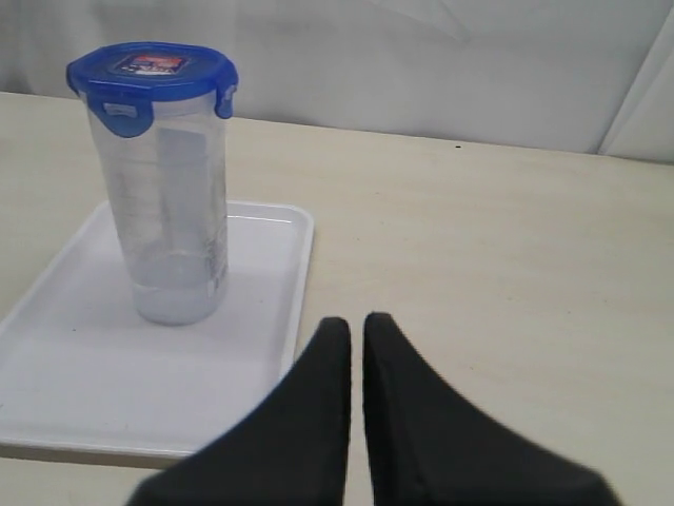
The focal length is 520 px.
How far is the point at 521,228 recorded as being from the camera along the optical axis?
0.52 meters

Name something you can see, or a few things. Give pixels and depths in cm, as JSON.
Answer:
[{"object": "tray", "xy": [84, 358], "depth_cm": 33.9}]

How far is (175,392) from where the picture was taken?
324 mm

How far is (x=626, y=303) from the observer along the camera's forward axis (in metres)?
0.43

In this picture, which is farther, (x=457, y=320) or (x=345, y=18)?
(x=345, y=18)

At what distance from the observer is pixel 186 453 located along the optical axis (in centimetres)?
28.5

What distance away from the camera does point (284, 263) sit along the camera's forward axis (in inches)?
17.37

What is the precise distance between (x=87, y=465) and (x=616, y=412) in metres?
0.32

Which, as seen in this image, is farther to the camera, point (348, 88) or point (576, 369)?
point (348, 88)

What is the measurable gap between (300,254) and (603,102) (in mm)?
440

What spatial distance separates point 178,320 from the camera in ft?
1.20

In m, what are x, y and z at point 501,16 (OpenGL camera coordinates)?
(0.191, 0.247, -0.603)

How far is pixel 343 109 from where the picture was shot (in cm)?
69.7

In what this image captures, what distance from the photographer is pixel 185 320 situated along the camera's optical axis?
1.210ft

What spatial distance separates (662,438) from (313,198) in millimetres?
349

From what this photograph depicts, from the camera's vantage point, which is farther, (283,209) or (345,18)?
(345,18)

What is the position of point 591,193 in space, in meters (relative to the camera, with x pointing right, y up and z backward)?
(0.291, 0.043, -0.596)

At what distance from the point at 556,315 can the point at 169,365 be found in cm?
29.4
